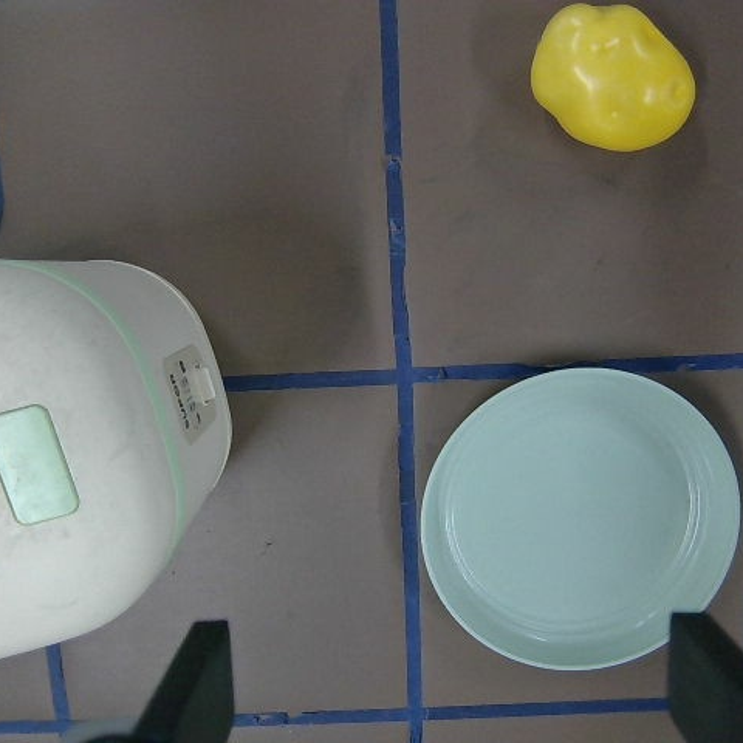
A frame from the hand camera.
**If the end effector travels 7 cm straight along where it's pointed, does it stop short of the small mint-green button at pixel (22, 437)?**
yes

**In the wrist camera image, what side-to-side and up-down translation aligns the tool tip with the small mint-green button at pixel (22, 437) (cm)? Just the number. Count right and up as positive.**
[-15.3, 2.0]

